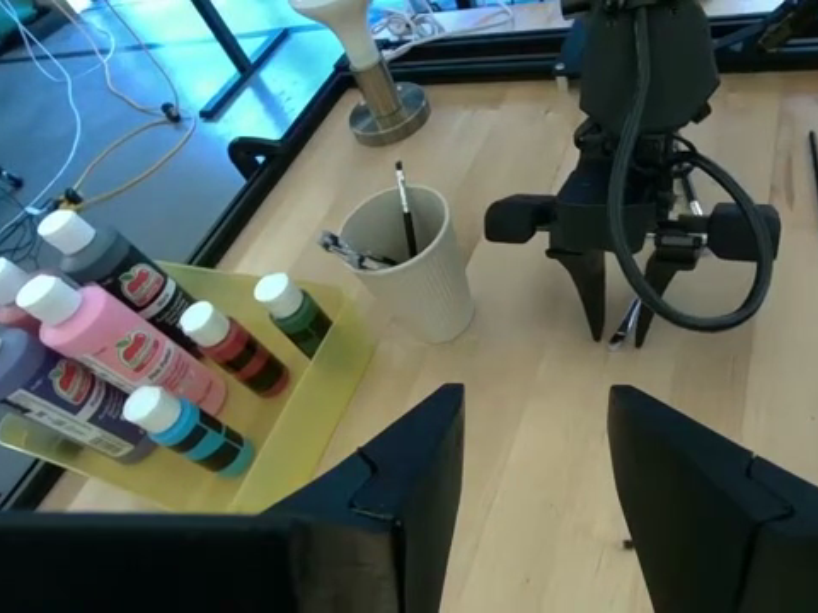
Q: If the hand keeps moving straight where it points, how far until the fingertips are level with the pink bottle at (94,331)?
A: 24.0 cm.
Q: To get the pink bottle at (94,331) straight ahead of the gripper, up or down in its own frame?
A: In the gripper frame, pointing straight at the pink bottle at (94,331) requires the gripper to move down.
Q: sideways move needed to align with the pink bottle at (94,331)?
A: Just about 27.0 cm left.
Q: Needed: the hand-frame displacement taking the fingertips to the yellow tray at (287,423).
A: Approximately 14.2 cm left, 14.0 cm down and 22.3 cm forward.
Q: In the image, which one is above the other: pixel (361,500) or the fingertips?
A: The fingertips appear above pixel (361,500) in the image.
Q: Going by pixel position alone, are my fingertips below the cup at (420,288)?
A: Yes.
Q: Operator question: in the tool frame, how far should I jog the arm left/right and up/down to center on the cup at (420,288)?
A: To line the gripper up with the cup at (420,288) in its own frame, it should move 5.5 cm left and 6.0 cm down.
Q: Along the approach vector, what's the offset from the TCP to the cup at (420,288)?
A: 26.7 cm forward.
